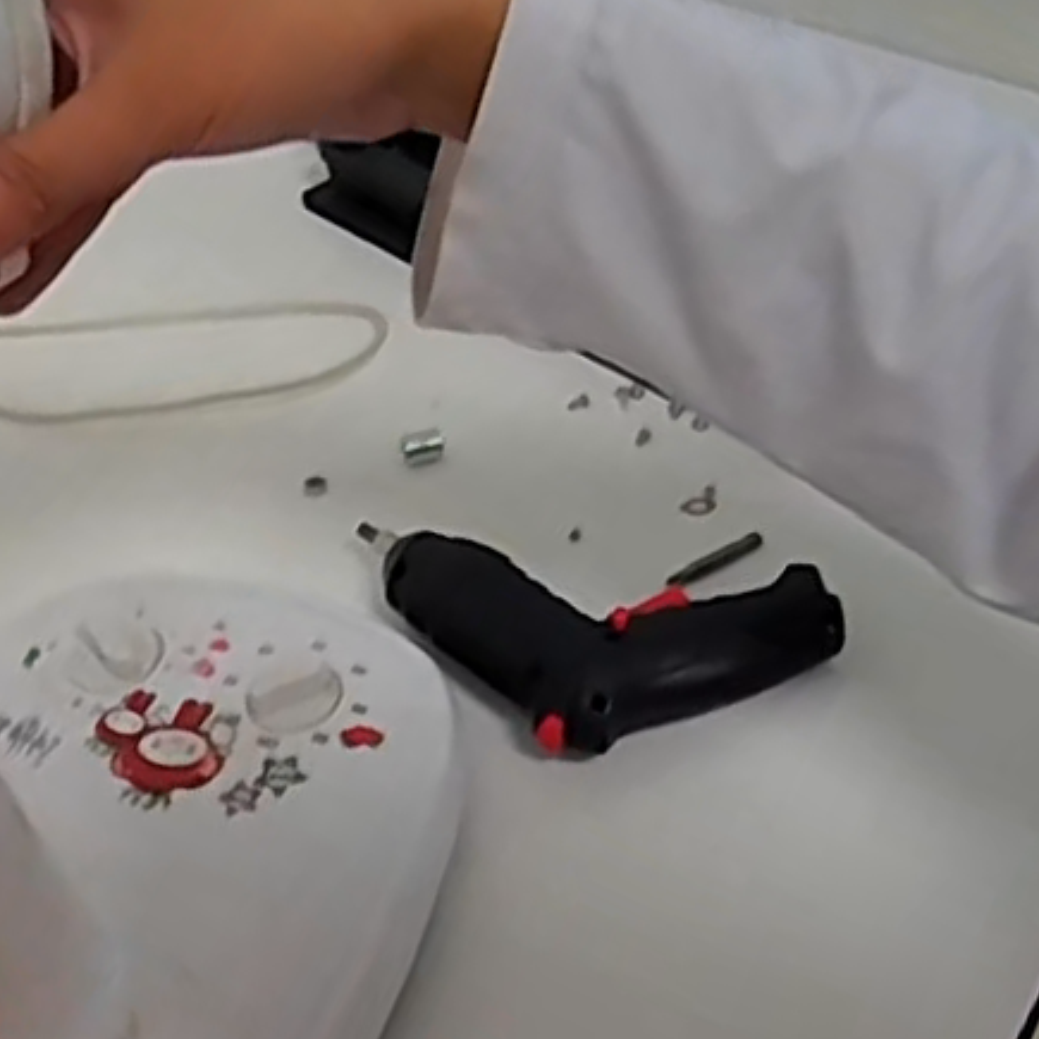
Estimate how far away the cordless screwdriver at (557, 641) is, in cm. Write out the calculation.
Edge pixels: (384, 597), (844, 641)
True size across the view ≈ 17.3 cm
Apparent size = √((844 − 384)² + (641 − 597)²) = 462 px
Focal length ≈ 1360 px
Depth = focal length × true size / apparent size = 1360 × 17.3 / 462 = 50.9 cm
